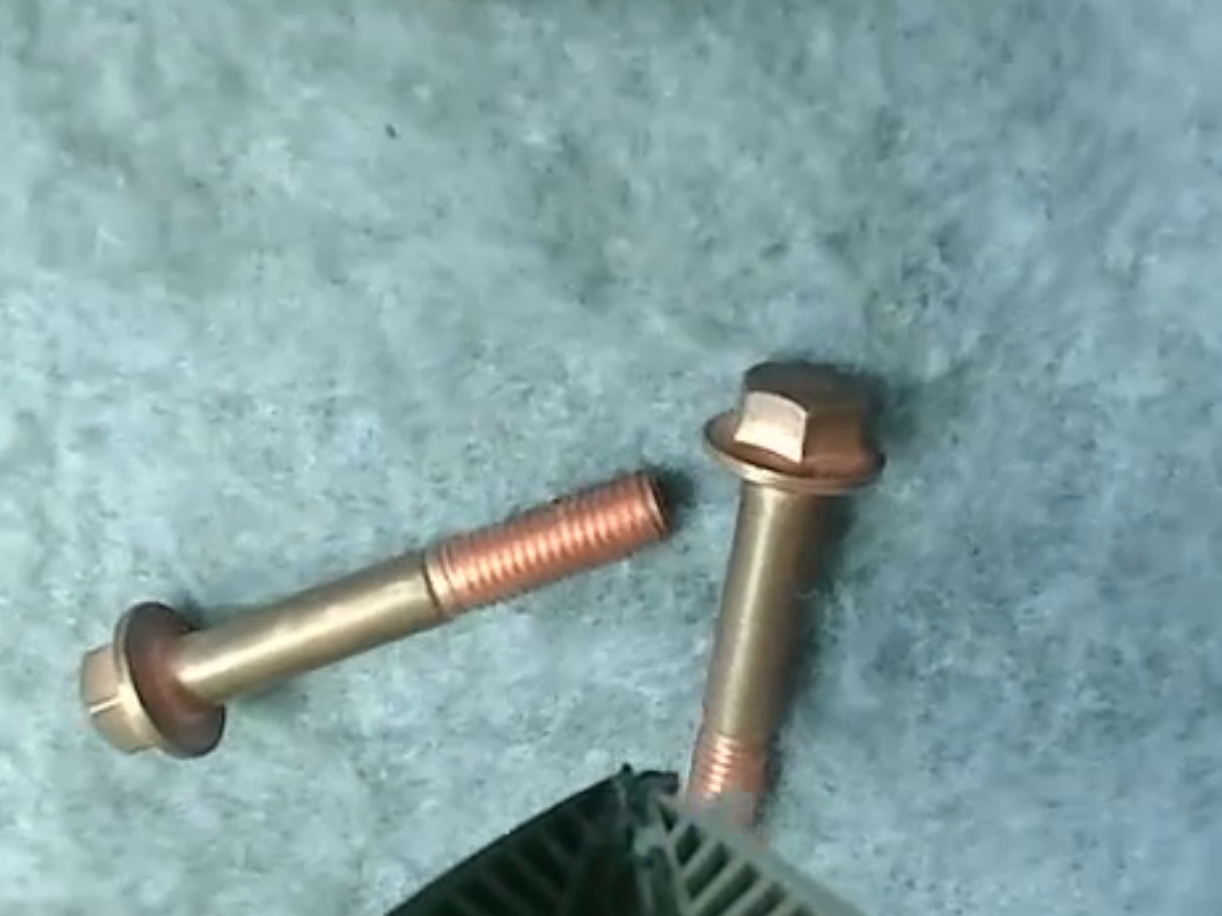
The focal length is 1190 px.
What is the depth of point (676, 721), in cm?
15.9
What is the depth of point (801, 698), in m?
0.156
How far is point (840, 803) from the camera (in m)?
0.163
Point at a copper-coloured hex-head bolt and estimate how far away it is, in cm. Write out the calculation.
Pixel: (159, 687)
Opposite edges: (83, 701), (606, 564)
Apparent size = sqrt((606 - 83)^2 + (701 - 564)^2) = 541 px
Physical size: about 6.5 cm
Depth = focal length * physical size / apparent size = 1190 * 6.5 / 541 = 14.3 cm
